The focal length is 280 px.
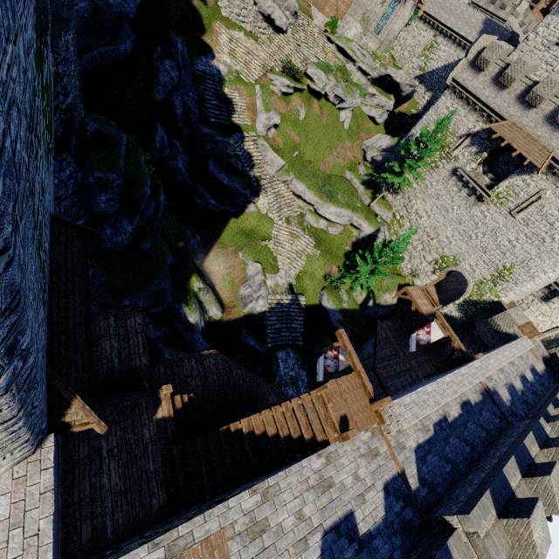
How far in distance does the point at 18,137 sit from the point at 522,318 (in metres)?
29.8

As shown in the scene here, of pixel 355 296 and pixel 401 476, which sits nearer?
pixel 401 476

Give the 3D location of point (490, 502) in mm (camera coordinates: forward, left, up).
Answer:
(9344, -7052, -7460)

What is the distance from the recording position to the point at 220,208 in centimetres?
2394

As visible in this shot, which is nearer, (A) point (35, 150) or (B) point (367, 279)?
(A) point (35, 150)

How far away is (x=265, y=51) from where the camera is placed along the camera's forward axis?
90.4ft

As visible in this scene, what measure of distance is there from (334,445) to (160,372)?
351 inches

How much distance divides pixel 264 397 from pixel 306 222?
58.1 feet

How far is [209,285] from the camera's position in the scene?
2134cm

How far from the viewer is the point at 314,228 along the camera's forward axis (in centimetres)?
2817

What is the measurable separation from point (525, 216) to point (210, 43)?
30.2 meters

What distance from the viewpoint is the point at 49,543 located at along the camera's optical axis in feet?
15.5

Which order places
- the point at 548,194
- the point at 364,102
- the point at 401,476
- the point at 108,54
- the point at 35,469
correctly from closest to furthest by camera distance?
the point at 35,469
the point at 401,476
the point at 108,54
the point at 548,194
the point at 364,102

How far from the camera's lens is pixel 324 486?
8602 mm

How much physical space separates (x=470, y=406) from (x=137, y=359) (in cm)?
1674

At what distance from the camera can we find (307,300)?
83.7ft

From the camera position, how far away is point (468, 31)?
37.2 m

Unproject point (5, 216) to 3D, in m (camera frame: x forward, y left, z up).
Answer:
(1.76, 1.73, 0.40)

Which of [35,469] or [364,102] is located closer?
[35,469]

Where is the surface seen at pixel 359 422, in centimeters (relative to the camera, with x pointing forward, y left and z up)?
(1045, -299, -534)

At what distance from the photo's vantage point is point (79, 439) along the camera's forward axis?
8539mm

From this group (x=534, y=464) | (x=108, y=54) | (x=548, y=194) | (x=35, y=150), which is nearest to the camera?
(x=35, y=150)

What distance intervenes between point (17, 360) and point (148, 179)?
14187mm
